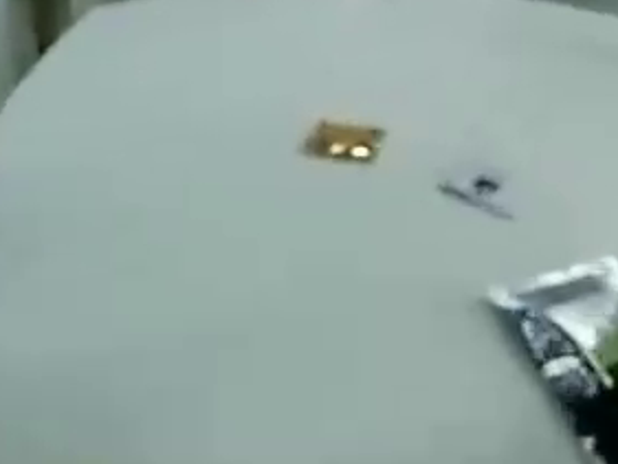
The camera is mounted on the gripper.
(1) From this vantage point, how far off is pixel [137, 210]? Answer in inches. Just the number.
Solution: 14.0
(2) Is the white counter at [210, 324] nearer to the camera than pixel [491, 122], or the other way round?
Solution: white counter at [210, 324]
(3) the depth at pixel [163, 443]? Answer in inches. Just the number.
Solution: 8.5
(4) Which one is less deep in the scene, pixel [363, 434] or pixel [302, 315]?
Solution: pixel [363, 434]
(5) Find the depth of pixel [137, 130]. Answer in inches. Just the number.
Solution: 17.8
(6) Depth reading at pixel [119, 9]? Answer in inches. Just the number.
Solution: 34.1
